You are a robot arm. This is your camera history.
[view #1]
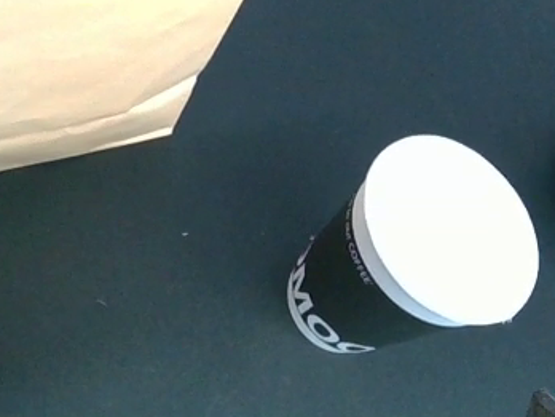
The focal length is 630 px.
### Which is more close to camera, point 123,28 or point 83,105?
point 123,28

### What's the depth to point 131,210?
around 33 centimetres

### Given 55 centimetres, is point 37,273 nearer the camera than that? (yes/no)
yes

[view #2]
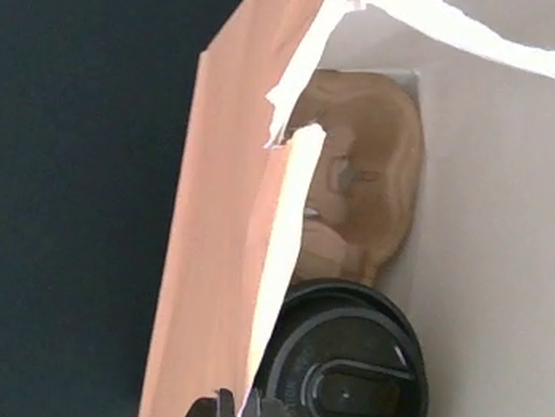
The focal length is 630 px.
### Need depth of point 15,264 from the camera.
around 37 centimetres

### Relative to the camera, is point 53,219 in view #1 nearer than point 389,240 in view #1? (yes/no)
no

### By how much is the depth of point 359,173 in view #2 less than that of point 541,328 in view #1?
9 centimetres

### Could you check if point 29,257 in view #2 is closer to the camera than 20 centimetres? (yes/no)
no

